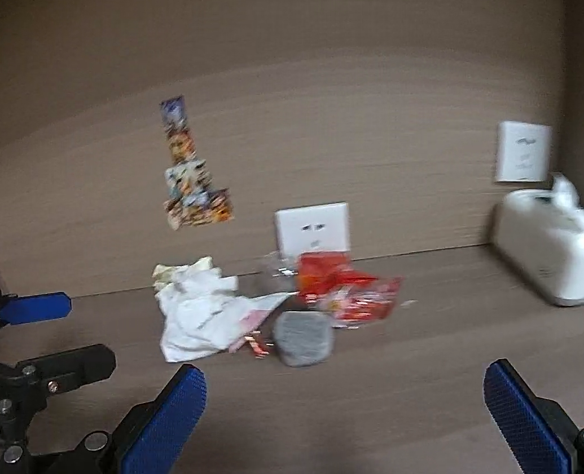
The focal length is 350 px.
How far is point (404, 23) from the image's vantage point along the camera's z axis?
0.326 metres

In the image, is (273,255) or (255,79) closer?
(255,79)

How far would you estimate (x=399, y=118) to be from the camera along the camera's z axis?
1.237ft

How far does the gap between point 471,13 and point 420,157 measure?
204 millimetres

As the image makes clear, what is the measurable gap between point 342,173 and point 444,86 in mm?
167

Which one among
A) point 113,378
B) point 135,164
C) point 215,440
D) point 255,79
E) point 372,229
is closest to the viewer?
point 215,440

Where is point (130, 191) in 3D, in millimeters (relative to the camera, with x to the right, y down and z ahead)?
(-208, -62, 407)

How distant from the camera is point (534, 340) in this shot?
272 millimetres

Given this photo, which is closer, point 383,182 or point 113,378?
point 113,378

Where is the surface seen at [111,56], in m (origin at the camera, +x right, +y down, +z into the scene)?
(-0.222, -0.218, 0.331)

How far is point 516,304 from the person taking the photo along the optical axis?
1.072 feet

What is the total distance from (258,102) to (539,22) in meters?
0.387

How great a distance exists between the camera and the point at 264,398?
0.272 meters

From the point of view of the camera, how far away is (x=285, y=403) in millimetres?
265

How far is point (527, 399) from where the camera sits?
0.225 ft

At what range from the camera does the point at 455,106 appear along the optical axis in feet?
1.209

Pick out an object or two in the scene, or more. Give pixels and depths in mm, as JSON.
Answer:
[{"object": "tissue box", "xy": [558, 252], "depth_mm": 295}, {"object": "crumpled white plastic bag", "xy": [201, 317], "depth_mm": 346}, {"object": "wall socket", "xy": [311, 229], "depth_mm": 428}]

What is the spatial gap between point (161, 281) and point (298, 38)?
1.048ft
